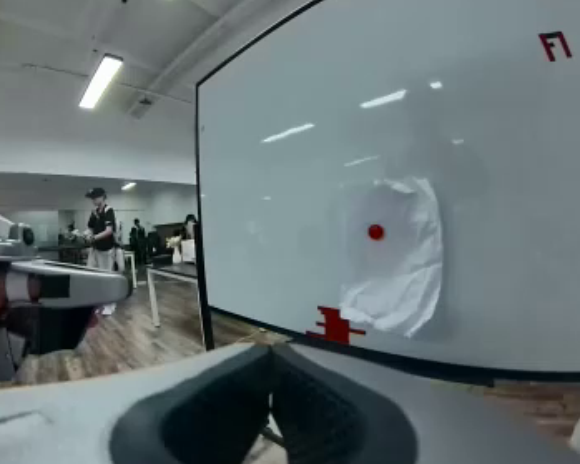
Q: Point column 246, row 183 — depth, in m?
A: approximately 0.743 m
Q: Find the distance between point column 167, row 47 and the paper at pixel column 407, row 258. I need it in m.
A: approximately 3.804 m
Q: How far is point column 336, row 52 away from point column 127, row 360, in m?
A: approximately 2.625 m
